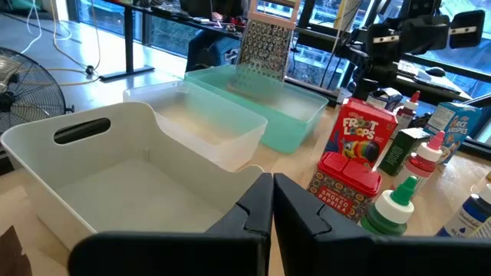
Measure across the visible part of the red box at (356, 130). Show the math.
Physical size ≈ 7.2 cm
Edges: (335, 122), (386, 142)
Apparent size = √((386 - 335)² + (142 - 122)²) = 55 px
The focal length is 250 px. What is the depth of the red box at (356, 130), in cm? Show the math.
Depth = focal length · physical size / apparent size = 250 · 7.2 / 55 = 32.7 cm
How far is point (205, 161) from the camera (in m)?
0.270
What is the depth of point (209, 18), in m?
2.223
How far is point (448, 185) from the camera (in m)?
0.459
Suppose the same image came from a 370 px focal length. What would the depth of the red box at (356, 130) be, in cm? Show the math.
Depth = focal length · physical size / apparent size = 370 · 7.2 / 55 = 48.4 cm
